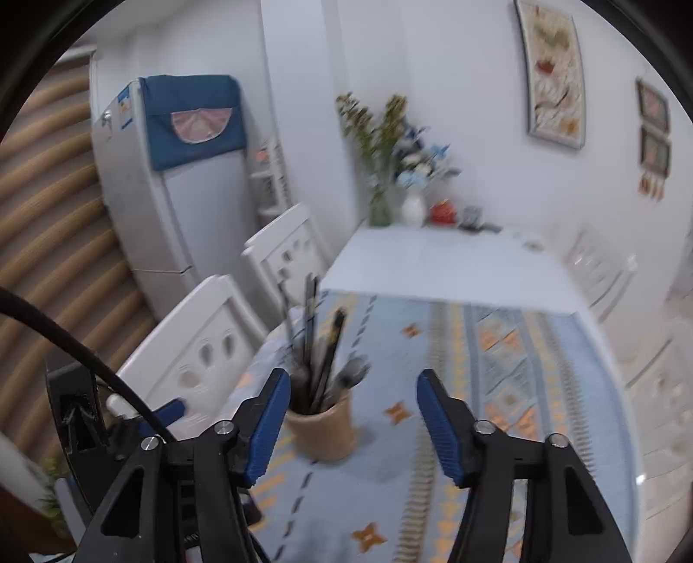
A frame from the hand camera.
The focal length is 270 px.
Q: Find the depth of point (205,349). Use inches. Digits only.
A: 17.9
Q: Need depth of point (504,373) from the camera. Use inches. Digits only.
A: 15.8
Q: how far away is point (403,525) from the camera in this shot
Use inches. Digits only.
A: 9.5
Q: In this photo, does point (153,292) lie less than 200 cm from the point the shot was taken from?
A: Yes.
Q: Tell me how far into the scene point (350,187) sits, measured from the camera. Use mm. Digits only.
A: 894
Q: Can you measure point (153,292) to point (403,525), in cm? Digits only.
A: 135.9
